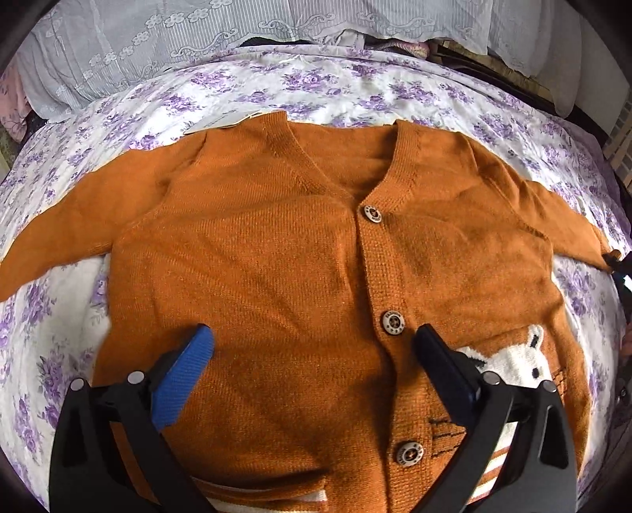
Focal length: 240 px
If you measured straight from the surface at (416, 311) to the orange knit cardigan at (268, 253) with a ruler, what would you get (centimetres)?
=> 7.9 centimetres
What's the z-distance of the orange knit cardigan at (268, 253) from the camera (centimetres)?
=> 12.3 centimetres
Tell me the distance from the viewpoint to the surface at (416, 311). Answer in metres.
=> 0.106 metres
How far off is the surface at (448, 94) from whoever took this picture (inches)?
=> 10.9 inches
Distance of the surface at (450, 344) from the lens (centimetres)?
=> 9.6 centimetres
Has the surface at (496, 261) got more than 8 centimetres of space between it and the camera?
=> Yes
